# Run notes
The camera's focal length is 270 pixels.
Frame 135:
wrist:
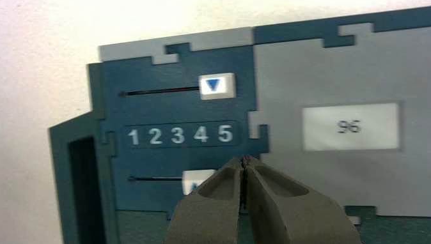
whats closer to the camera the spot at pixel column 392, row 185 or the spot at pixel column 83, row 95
the spot at pixel column 392, row 185
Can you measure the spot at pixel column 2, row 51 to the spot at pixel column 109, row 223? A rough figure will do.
10 in
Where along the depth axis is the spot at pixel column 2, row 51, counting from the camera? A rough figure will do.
12 in
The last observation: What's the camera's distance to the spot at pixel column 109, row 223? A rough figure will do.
7 in
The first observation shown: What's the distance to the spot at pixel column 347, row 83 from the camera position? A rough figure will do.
6 in
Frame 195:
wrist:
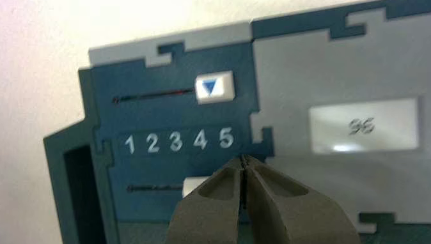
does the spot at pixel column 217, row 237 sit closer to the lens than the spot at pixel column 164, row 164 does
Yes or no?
yes
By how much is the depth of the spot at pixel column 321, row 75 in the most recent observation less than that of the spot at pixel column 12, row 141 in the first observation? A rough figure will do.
7 in
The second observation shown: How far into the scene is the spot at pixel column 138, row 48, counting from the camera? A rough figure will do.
6 in
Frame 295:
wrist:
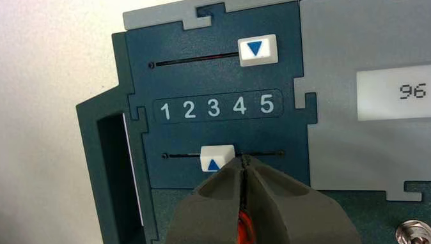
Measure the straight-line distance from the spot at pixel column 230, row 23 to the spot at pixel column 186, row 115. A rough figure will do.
2 in
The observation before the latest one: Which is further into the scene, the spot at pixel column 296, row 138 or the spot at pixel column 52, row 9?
the spot at pixel column 52, row 9
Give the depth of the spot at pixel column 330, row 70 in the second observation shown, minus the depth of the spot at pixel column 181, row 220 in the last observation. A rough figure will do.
2 in
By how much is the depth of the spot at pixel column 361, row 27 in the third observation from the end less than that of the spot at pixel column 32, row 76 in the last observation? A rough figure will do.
6 in
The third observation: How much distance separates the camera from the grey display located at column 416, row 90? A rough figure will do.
5 in
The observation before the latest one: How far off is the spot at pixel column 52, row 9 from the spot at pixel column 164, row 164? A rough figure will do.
8 in
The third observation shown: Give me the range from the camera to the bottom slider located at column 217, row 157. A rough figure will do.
6 in
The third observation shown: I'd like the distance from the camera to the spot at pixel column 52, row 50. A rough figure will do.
11 in
